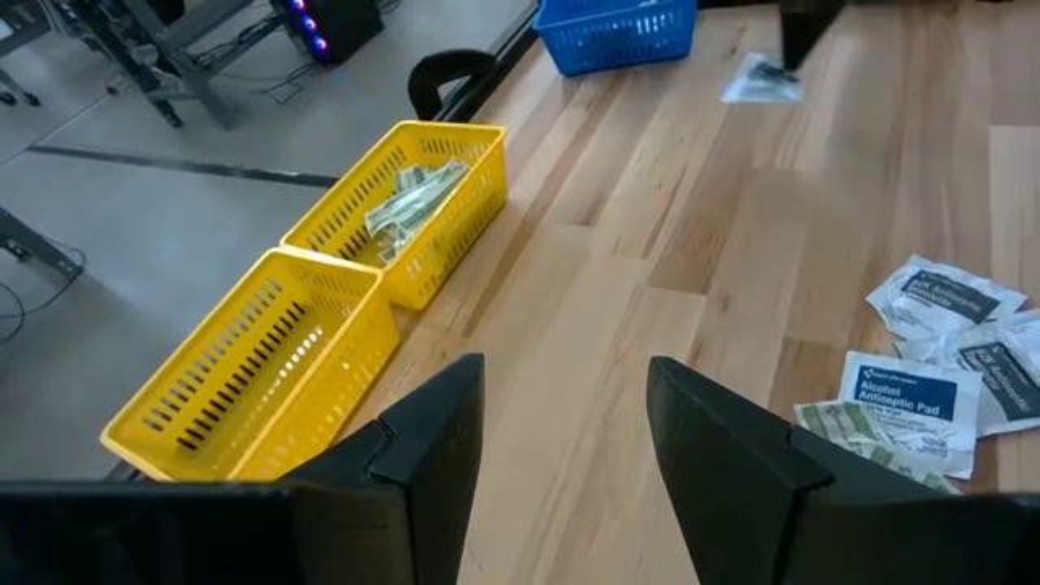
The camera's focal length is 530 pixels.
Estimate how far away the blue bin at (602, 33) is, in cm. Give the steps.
Actual span ≈ 14.3 cm
Edge pixels: (541, 38), (691, 38)
Apparent span = 691 - 541 = 150 px
Depth = focal length * actual span / apparent span = 530 * 14.3 / 150 = 50.5 cm
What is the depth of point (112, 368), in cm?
188.5
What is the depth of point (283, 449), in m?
0.28
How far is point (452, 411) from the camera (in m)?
0.08
